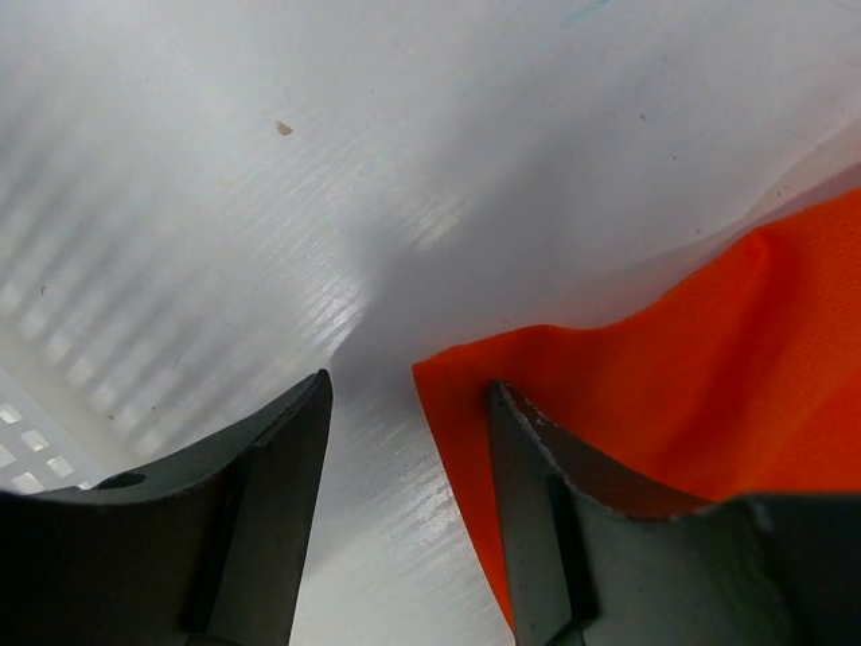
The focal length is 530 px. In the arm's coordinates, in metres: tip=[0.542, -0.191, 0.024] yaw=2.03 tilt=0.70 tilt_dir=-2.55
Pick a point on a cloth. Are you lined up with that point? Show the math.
Cloth: pixel (721, 390)
Going straight down, the gripper lands at: (409, 385)
Error right in the picture ≈ 0.085 m
Error up in the picture ≈ 0.004 m
Picture right, in the arm's axes = (cos(yaw), sin(yaw)) = (cos(2.03), sin(2.03)) = (-0.443, 0.896)
Picture up, in the arm's axes = (-sin(yaw), cos(yaw)) = (-0.896, -0.443)
Move = error right × picture right + error up × picture up = 0.085 × (-0.443, 0.896) + 0.004 × (-0.896, -0.443) = (-0.041, 0.074) m
Goal = tip + move = (0.542, -0.191) + (-0.041, 0.074) = (0.501, -0.117) m
Length of the move = √((-0.041)² + 0.074²) = 0.085 m
Lined up (within 0.02 m)? 0.085 ≥ 0.02, so no
